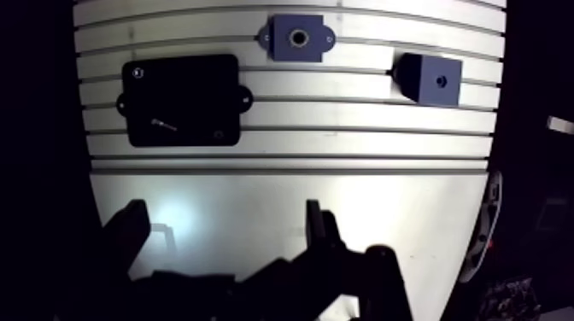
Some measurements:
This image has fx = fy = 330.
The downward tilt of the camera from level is 71°.
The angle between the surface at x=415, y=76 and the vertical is 9°.
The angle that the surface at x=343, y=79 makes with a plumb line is 90°.
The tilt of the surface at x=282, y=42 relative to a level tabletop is 2°.
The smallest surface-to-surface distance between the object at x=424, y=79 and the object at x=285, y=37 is 107 mm.
